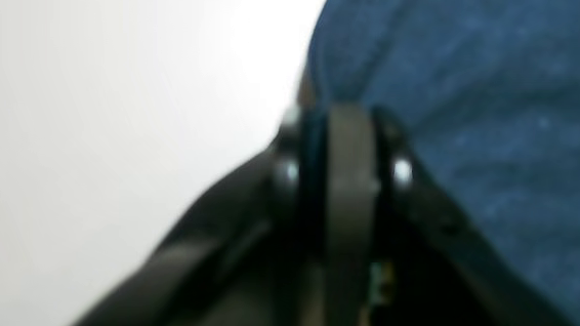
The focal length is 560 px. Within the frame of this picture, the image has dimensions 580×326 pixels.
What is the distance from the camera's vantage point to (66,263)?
0.409 feet

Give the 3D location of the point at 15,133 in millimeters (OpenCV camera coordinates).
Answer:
(-63, -7, 133)

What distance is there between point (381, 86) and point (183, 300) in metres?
0.085

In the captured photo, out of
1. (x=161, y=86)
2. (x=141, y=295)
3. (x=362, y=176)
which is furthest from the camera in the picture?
(x=161, y=86)

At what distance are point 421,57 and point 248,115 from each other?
0.047 m

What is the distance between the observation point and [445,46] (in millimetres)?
142

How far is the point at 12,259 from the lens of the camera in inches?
4.93

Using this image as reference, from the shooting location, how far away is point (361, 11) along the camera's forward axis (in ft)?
0.469

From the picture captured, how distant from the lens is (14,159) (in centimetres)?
13.2

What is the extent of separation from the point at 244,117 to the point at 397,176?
0.049 meters

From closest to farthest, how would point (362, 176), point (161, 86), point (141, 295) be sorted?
point (141, 295), point (362, 176), point (161, 86)

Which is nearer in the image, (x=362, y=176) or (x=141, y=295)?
(x=141, y=295)

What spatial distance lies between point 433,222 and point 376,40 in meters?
0.068

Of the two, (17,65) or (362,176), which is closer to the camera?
(362,176)

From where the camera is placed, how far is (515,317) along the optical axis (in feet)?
0.220

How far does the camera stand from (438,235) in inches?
3.28

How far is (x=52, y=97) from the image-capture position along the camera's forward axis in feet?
0.445

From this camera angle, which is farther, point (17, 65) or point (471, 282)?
point (17, 65)

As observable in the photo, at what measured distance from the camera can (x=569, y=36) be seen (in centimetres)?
14.6

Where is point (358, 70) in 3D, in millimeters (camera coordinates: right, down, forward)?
(17, -23, 140)

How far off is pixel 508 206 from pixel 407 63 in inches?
1.73

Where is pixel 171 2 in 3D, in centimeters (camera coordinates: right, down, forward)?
(-2.9, -4.0, 14.2)

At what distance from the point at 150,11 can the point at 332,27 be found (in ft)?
0.149
